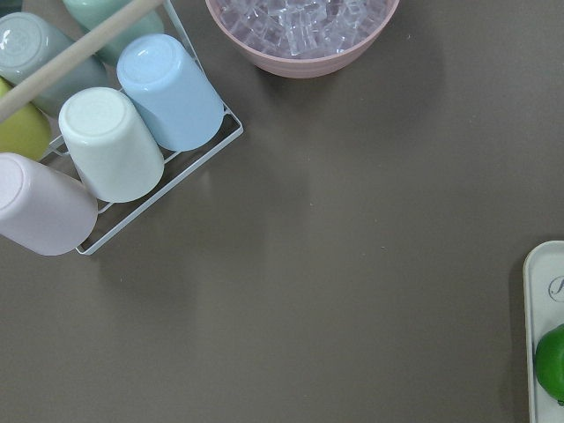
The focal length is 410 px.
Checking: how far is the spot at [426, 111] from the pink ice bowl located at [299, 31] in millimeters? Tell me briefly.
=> That's roughly 171 mm.
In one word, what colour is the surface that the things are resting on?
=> Grey
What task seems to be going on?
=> The robot seems to be handling kitchen items on a table, perhaps to prepare a drink.
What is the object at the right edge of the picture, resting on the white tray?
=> A round green object
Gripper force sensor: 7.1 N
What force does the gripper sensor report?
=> 7.1 N
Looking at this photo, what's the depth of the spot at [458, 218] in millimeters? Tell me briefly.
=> About 444 mm.
